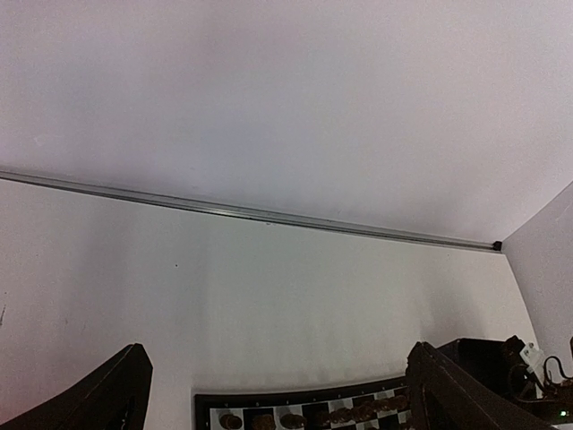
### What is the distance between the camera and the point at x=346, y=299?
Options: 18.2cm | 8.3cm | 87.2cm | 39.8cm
39.8cm

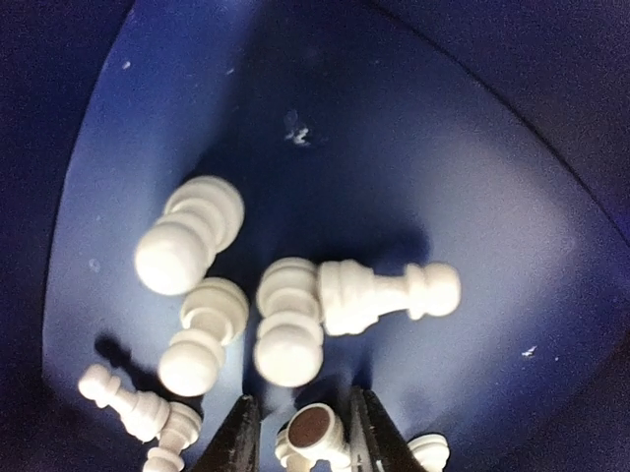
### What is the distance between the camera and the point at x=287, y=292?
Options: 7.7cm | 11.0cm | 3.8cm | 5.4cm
7.7cm

